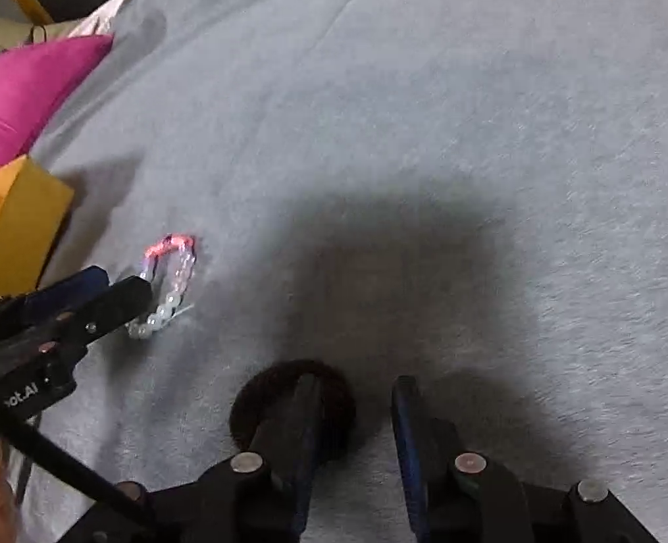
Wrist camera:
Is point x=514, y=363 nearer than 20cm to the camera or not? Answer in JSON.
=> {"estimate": true}
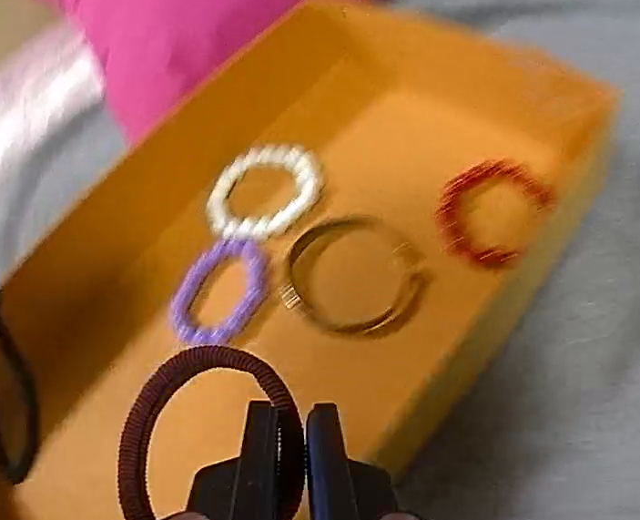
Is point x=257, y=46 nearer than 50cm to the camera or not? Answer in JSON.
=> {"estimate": true}
